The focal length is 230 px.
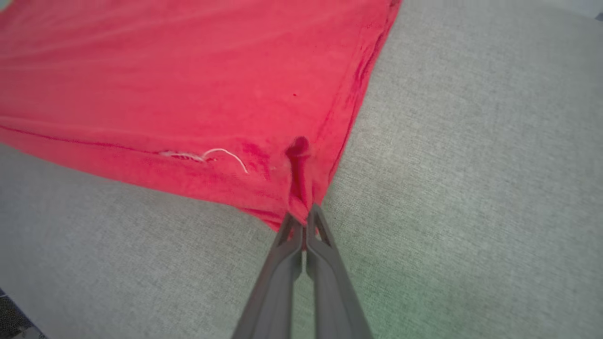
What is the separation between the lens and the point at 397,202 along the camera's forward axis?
137 millimetres

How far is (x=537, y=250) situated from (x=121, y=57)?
312 mm

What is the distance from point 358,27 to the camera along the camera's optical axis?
17.3 centimetres

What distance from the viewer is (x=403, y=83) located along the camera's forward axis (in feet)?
0.546

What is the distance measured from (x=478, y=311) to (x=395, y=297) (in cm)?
4.3

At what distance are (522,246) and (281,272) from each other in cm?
14.3

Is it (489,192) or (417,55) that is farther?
(417,55)

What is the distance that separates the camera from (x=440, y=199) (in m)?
0.136

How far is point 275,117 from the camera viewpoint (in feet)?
0.480

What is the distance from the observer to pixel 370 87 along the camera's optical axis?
6.48 inches

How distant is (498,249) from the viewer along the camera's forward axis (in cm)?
12.5

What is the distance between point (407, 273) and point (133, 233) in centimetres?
16.5

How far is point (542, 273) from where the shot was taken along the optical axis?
4.69 inches

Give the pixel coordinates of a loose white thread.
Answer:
(216, 149)

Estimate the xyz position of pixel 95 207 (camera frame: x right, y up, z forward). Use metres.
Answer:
(-0.139, -0.027, 0.153)

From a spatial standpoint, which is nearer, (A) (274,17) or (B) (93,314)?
(B) (93,314)

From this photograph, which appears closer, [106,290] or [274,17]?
[106,290]

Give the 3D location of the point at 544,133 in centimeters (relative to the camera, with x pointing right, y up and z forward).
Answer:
(16.6, 2.3, 15.0)
